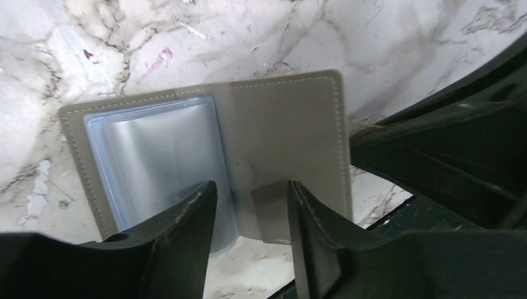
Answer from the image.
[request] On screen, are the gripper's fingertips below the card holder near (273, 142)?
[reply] yes
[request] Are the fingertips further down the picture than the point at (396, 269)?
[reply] no
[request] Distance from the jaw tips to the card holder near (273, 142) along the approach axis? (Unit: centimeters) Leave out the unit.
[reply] 1.8
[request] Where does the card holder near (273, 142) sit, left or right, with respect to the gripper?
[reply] right
